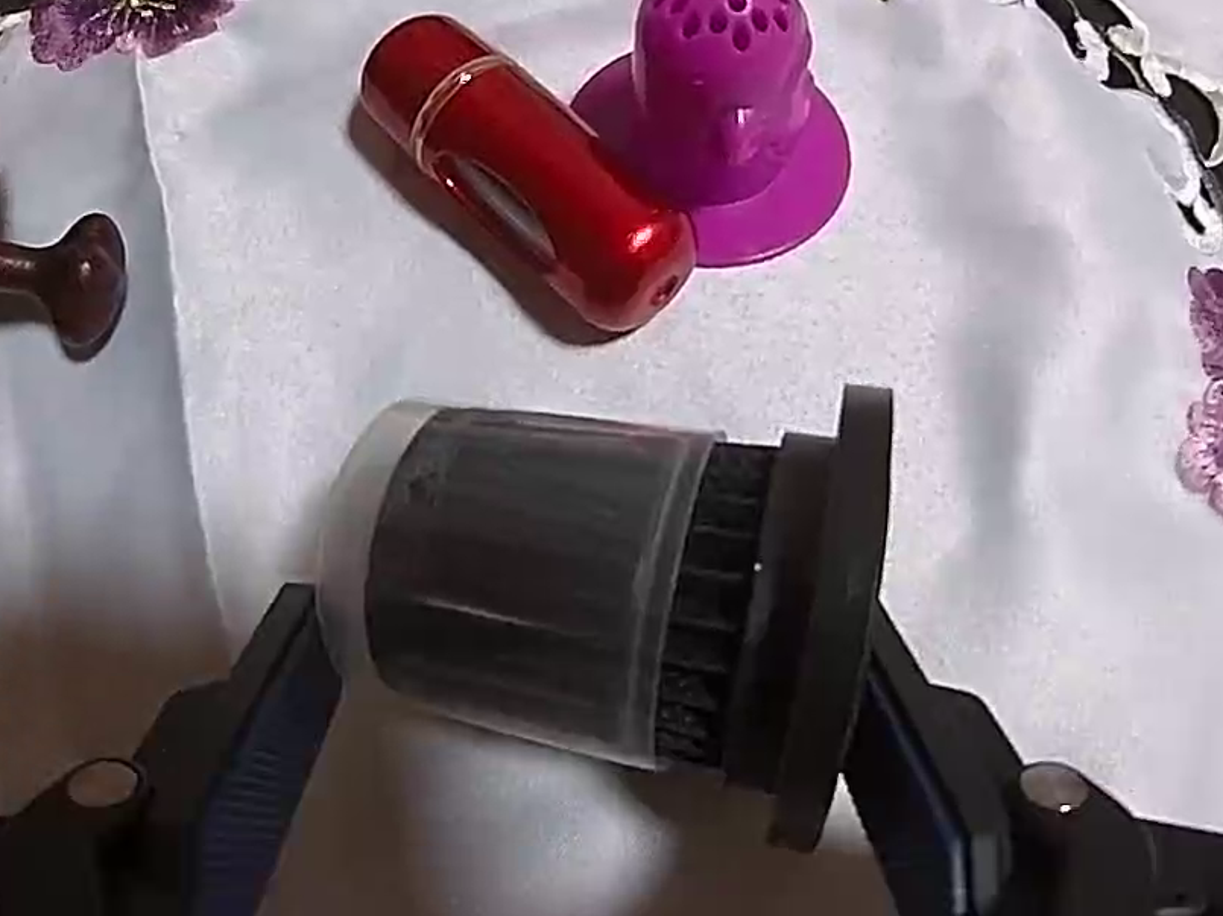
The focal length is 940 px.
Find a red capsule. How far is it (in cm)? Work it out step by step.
Position in the image: (520, 189)
Endpoints: (479, 221), (573, 116)
Size in pixels = sqrt((573 - 479)^2 + (221 - 116)^2) = 141 px
Actual size ≈ 2.5 cm
Distance = focal length * actual size / size in pixels = 940 * 2.5 / 141 = 16.7 cm
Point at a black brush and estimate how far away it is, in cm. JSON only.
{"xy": [596, 561], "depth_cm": 9.8}
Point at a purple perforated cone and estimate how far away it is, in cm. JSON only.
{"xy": [725, 97], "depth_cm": 14.8}
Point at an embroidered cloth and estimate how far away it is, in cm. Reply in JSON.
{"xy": [1052, 265], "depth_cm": 16.2}
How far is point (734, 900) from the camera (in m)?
0.115
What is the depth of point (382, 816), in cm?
12.2
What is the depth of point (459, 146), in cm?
15.9
